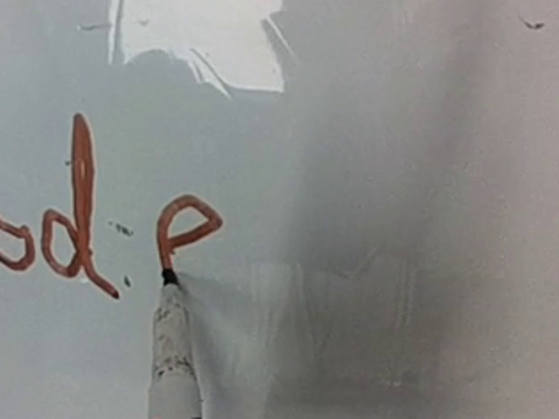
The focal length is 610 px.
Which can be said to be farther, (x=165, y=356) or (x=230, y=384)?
(x=230, y=384)

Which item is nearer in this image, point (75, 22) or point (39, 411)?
point (75, 22)

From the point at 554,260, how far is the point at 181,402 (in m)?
0.089

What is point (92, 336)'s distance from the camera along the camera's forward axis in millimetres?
150

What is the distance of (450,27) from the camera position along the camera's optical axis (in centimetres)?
11.6

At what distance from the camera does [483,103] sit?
4.79 inches

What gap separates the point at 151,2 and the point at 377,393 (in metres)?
0.107

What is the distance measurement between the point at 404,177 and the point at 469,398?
62mm

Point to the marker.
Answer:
(174, 393)

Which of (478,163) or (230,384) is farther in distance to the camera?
(230,384)

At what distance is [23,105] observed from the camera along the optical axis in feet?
0.421

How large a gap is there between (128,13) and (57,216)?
5.1cm

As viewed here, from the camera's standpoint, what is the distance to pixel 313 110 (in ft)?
0.409

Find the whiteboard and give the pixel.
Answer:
(418, 128)

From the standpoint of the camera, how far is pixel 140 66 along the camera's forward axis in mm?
124

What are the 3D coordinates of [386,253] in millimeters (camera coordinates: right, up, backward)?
(24, -10, -135)

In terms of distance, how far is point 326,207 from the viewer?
13.3cm

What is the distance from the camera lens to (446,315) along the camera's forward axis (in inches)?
5.50

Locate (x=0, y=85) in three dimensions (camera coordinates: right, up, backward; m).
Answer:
(-0.063, 0.029, -0.127)
